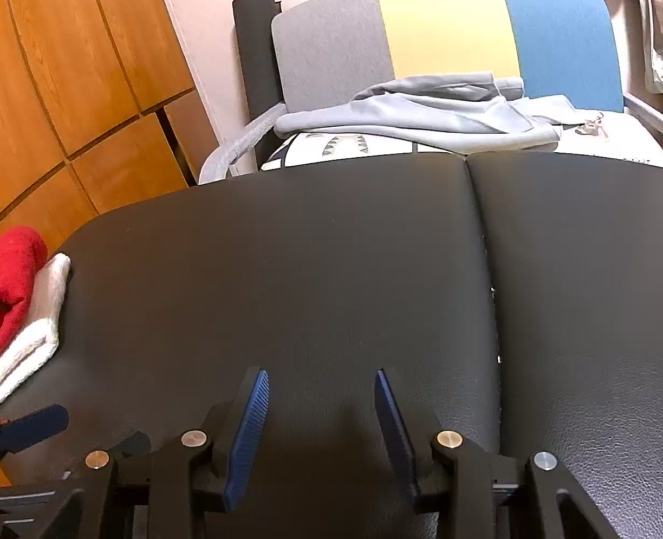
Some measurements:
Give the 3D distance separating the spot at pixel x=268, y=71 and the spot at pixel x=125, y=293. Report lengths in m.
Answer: about 1.001 meters
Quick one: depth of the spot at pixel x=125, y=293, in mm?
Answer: about 363 millimeters
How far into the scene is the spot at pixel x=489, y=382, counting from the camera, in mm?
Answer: about 186 millimeters
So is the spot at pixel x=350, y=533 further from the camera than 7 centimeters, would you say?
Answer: yes
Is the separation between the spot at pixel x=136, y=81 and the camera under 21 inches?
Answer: no
